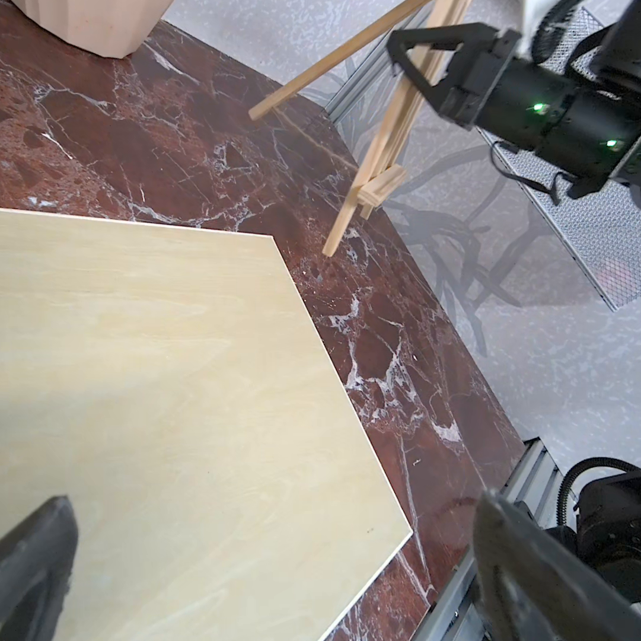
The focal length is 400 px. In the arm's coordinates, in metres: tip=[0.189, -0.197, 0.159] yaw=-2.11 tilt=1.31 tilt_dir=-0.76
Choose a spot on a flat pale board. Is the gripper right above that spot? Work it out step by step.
Flat pale board: at (14, 337)
Spot straight below the gripper: (62, 598)
Gap right in the image ≈ -0.063 m
Gap up in the image ≈ 0.105 m
Image right, in the arm's axes = (cos(yaw), sin(yaw)) = (cos(-2.11), sin(-2.11)) = (-0.513, -0.858)
Image up, in the arm's axes = (-sin(yaw), cos(yaw)) = (0.858, -0.513)
Move = gap right × image right + gap up × image up = -0.063 × (-0.513, -0.858) + 0.105 × (0.858, -0.513) = (0.122, 0.000) m
New position = tip + move = (0.189, -0.197) + (0.122, 0.000) = (0.311, -0.197) m
Distance to move = √(0.122² + 0.000²) = 0.122 m
Lined up (within 0.02 m)? 0.122 ≥ 0.02, so no
